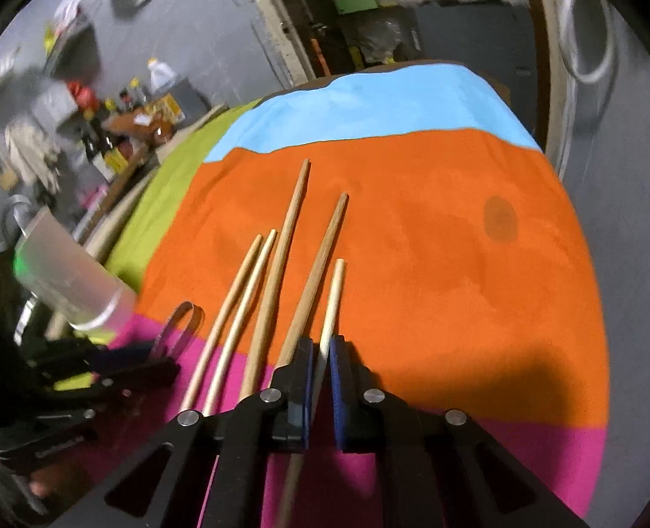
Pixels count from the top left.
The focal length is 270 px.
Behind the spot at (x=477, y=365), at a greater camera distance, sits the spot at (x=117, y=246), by 0.209 metres.
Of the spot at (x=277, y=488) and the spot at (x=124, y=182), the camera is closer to the spot at (x=277, y=488).
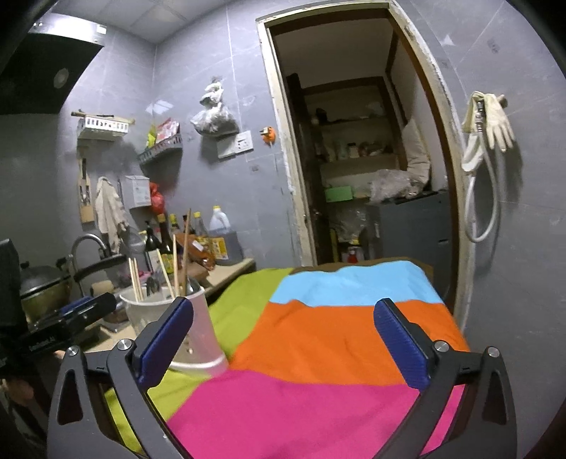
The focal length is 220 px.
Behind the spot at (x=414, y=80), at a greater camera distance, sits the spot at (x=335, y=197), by 0.911 metres.
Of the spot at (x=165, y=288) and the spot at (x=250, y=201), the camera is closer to the spot at (x=165, y=288).
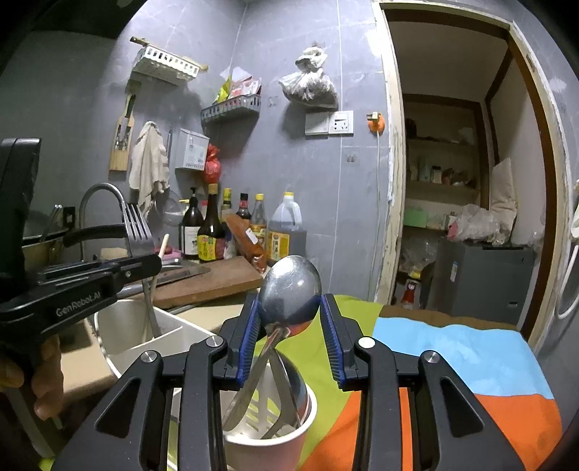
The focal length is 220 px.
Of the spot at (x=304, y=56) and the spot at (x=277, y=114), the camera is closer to the spot at (x=304, y=56).
